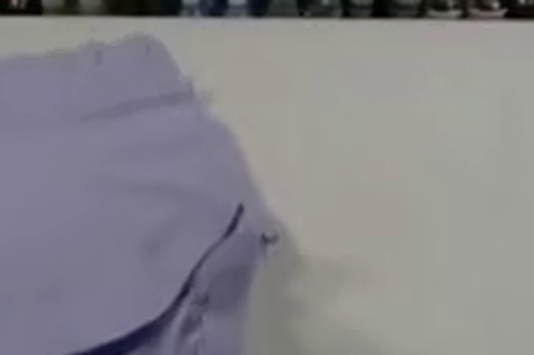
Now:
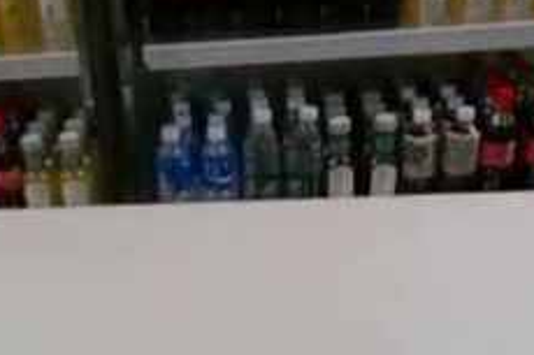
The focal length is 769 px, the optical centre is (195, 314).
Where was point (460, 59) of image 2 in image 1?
out of view
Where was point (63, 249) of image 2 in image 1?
[64, 47]
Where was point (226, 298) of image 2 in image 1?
[210, 89]
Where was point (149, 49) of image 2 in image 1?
out of view
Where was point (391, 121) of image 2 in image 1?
out of view
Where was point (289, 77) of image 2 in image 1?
out of view
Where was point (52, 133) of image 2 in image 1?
out of view
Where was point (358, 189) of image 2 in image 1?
hidden
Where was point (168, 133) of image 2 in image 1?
out of view
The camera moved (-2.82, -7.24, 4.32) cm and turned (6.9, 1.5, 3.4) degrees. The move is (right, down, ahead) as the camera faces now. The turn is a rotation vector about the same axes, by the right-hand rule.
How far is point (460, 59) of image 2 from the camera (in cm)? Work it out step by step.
Match in image 1: out of view, so can't triangulate
Estimated depth ≈ 147.6 cm
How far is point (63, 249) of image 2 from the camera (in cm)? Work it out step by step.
Match in image 1: (64, 47)
Lens distortion: small
Corrected for the turn = (64, 47) rotated by (-6.9, -1.5, -3.4) degrees = (35, 154)
Disparity in y = 154 − 249 = -95 px
Pixels from centre = 154 − 314 = -160 px
Depth = (focal length × move down − pixels from centre × move ahead) / disparity = (769 × (-7.24) − (-160) × 4.32) / (-95) = (-5567.56 − (-691.2)) / (-95) = -4876.36 / (-95) = 51.3 cm
